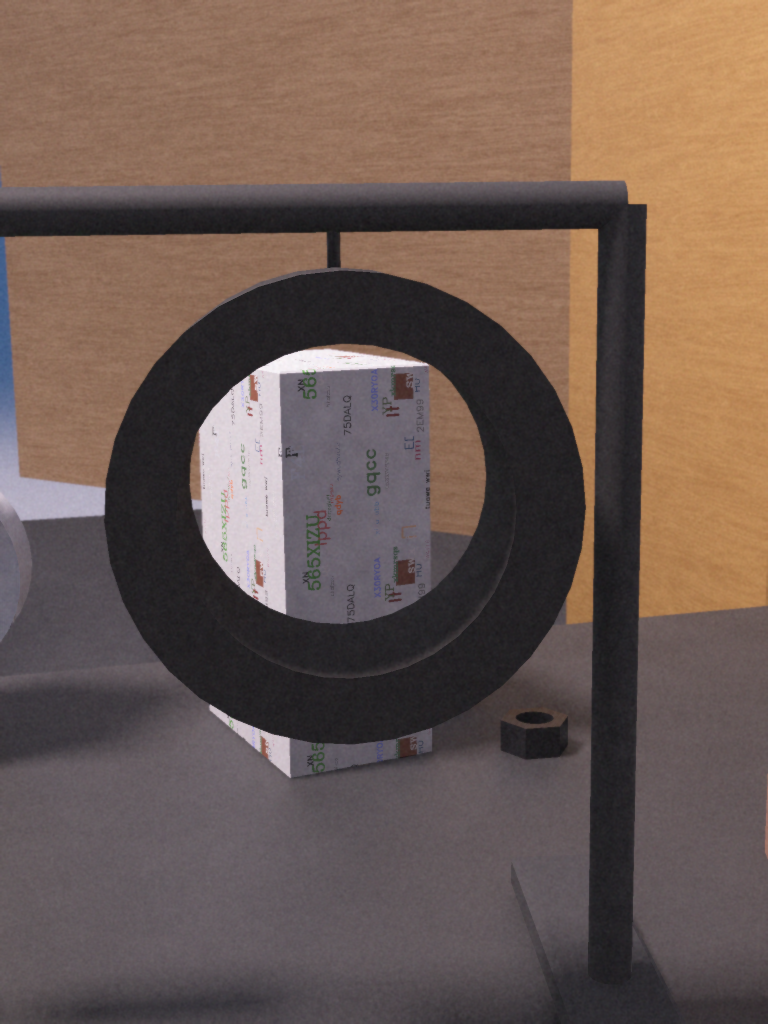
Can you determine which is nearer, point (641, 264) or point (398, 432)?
point (641, 264)

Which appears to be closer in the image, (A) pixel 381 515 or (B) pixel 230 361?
(B) pixel 230 361

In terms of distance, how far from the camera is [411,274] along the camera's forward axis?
15.080 ft

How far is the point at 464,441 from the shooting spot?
4574 millimetres

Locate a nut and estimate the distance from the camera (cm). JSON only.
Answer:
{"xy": [534, 733], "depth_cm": 59.1}

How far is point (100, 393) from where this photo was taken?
556.4 centimetres

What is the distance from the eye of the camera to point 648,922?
1.475 ft

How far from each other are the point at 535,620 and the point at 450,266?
167.60 inches

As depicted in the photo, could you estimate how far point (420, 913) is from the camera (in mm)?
458

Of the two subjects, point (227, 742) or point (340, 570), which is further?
point (227, 742)

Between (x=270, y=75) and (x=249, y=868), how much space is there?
4.621 metres

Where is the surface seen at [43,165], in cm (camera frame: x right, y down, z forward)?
(-133.0, -135.4, 555.6)

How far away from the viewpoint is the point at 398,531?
0.578m

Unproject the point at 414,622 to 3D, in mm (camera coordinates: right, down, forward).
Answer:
(8, 28, 355)

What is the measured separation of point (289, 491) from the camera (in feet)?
1.817

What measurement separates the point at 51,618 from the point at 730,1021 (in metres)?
3.398

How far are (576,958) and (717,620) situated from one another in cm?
43.0

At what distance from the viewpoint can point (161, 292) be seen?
17.324 ft
